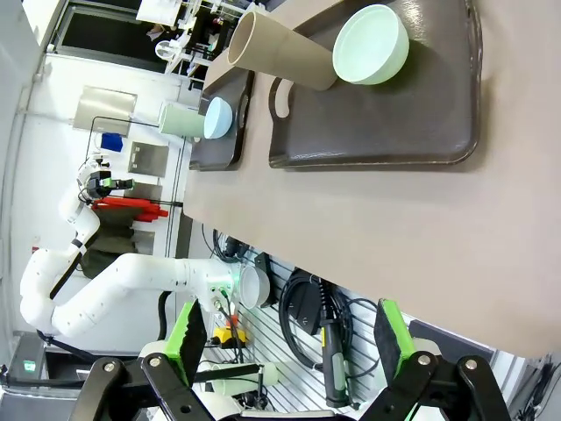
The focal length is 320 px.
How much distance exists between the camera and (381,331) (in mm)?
120

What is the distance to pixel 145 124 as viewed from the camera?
13.038 feet

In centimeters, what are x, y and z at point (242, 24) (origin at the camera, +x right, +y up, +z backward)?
(-5.8, 29.0, -41.6)

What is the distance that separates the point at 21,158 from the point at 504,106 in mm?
4756

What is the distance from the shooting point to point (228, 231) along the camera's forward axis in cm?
77.5

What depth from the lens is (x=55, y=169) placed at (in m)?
3.457

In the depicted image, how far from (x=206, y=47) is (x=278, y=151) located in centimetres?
272.7

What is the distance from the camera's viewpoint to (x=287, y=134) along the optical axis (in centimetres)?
57.3

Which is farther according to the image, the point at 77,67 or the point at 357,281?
the point at 77,67

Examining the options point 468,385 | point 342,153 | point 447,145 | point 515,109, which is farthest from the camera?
point 342,153

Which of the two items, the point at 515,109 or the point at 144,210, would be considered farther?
the point at 144,210

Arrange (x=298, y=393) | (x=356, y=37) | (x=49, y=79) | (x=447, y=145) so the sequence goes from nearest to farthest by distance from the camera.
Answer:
(x=447, y=145) < (x=356, y=37) < (x=298, y=393) < (x=49, y=79)

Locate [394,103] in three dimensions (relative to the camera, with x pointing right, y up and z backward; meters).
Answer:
(0.143, 0.145, -0.369)

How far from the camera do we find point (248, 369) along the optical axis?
69.7 centimetres

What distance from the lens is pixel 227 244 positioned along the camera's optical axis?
104.1cm

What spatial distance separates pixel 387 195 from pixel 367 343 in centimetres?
31.8

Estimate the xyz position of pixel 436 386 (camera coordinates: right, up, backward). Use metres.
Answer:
(0.048, -0.052, -0.081)

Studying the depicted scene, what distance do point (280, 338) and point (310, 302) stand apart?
0.600 ft

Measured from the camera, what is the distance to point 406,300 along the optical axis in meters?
0.336

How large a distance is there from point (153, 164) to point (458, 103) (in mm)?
4335

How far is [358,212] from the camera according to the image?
1.361 ft

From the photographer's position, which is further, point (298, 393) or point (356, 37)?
point (298, 393)

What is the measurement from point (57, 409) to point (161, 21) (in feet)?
13.564
